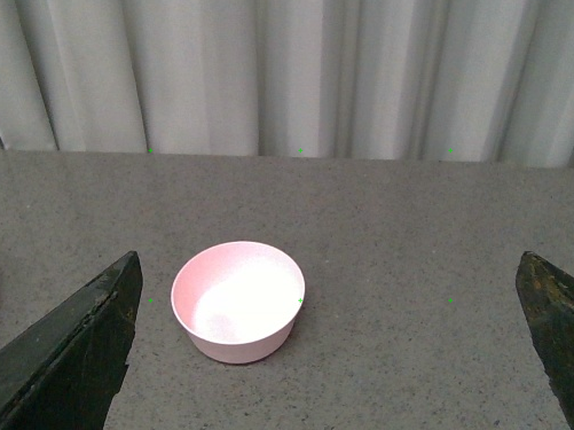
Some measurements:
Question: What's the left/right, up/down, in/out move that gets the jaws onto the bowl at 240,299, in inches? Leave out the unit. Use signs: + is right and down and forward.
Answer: (-2, +11, +10)

